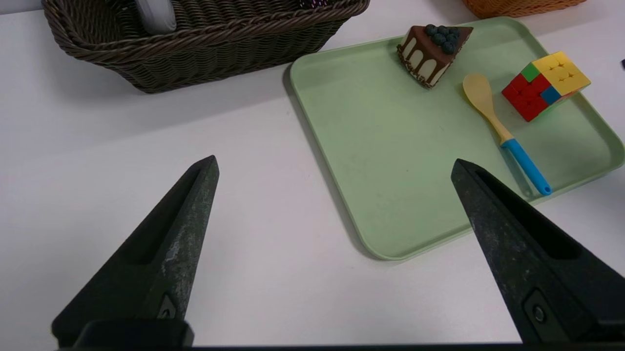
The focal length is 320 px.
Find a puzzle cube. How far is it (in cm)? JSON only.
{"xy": [550, 79], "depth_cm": 36.8}
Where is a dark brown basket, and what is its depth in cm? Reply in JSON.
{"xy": [237, 37], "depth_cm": 28.6}
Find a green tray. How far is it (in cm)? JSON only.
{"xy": [396, 129], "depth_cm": 37.8}
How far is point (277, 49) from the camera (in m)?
0.357
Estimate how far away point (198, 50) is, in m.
0.299
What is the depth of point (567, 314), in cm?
6.9
